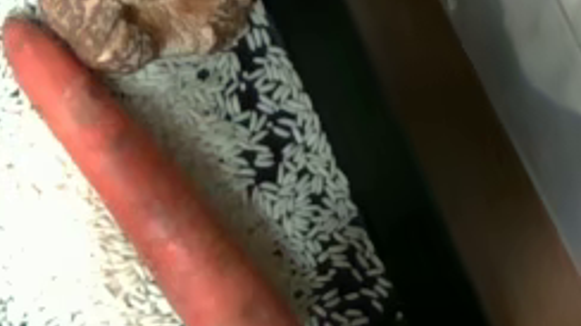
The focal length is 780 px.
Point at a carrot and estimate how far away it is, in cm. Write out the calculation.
Location: (244, 324)
Endpoints: (120, 223), (181, 174)
Span in the image = sqrt((181 - 120)^2 + (223 - 174)^2) = 78 px
True span ≈ 2.3 cm
Depth = focal length * true span / span in the image = 780 * 2.3 / 78 = 23.0 cm
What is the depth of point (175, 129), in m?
0.250
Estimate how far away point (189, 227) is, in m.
0.223
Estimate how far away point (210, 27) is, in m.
0.239
